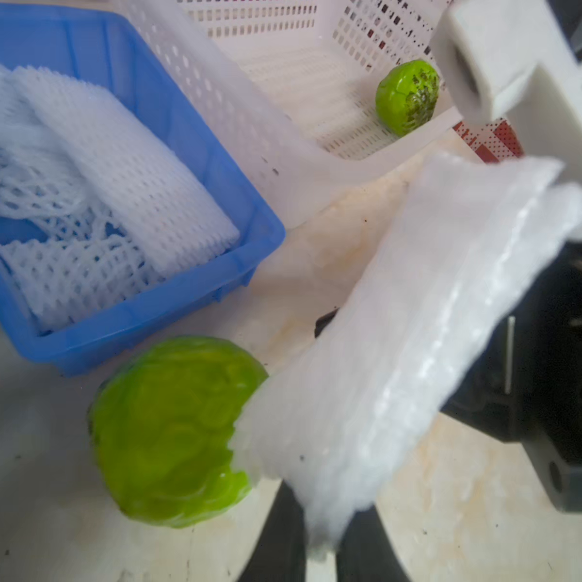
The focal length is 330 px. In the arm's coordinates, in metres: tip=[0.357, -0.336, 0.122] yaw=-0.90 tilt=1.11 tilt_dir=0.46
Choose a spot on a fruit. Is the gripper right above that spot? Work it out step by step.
Fruit: at (164, 413)
Where the gripper would land: (320, 472)
Gap right in the image: about -0.046 m
Gap up in the image: about 0.020 m
Image right, in the arm's axes = (cos(yaw), sin(yaw)) = (cos(-0.90), sin(-0.90)) = (0.622, -0.783)
Image up, in the arm's axes = (-sin(yaw), cos(yaw)) = (0.783, 0.622)
Move = gap right * image right + gap up * image up = -0.046 * (0.622, -0.783) + 0.020 * (0.783, 0.622) = (-0.013, 0.048) m
New position = tip + move = (0.357, -0.336) + (-0.013, 0.048) = (0.344, -0.288) m
Distance to move = sqrt((-0.013)^2 + 0.048^2) = 0.050 m
Lined up (within 0.02 m)? 0.050 >= 0.02, so no
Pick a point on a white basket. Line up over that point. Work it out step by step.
White basket: at (315, 81)
Where the gripper would land: (320, 472)
Gap right in the image: about 0.031 m
Gap up in the image: about 0.401 m
Image right, in the arm's axes = (cos(yaw), sin(yaw)) = (cos(-0.90), sin(-0.90)) = (0.622, -0.783)
Image up, in the arm's axes = (-sin(yaw), cos(yaw)) = (0.783, 0.622)
Move = gap right * image right + gap up * image up = 0.031 * (0.622, -0.783) + 0.401 * (0.783, 0.622) = (0.333, 0.225) m
New position = tip + move = (0.357, -0.336) + (0.333, 0.225) = (0.690, -0.111) m
Distance to move = sqrt(0.333^2 + 0.225^2) = 0.402 m
Lined up to begin with (within 0.02 m)? 0.402 >= 0.02, so no
